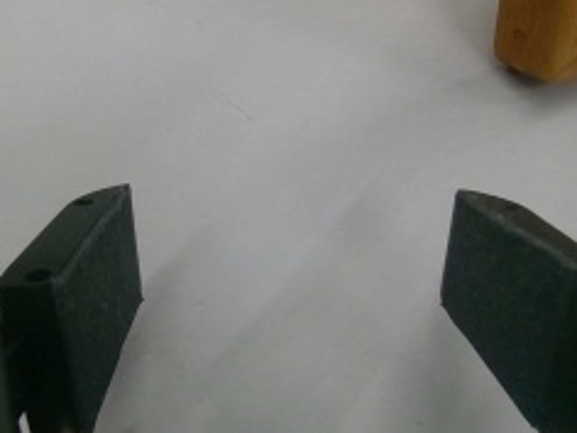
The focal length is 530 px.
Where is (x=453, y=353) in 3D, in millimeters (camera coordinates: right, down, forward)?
(36, 30, 117)

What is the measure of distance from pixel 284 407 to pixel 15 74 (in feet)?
0.368

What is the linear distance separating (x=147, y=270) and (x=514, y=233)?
76mm

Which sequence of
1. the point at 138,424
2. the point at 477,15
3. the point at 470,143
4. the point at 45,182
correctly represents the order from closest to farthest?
1. the point at 138,424
2. the point at 45,182
3. the point at 470,143
4. the point at 477,15

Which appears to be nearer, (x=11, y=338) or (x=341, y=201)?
(x=11, y=338)

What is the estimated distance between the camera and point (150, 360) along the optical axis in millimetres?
108

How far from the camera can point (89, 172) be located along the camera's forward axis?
0.129 metres

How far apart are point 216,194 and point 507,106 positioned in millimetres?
88

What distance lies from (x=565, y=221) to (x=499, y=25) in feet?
0.188

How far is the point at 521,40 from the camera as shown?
0.149 metres

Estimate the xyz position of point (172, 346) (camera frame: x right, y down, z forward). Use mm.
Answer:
(-25, 28, 110)

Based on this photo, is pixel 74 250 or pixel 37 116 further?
pixel 37 116

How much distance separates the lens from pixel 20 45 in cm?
14.7

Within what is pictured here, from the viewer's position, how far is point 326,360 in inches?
4.44

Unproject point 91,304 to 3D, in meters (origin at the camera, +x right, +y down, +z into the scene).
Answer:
(-0.029, 0.013, 0.076)

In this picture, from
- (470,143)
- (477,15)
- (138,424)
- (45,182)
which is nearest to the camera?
(138,424)

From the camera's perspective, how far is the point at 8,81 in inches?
5.50

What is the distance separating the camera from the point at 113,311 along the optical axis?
0.279 ft

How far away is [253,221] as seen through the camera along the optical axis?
0.418ft

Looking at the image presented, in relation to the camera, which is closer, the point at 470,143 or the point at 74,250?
the point at 74,250

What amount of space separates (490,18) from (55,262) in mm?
157

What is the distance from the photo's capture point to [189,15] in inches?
6.27

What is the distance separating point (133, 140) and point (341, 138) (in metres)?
0.054
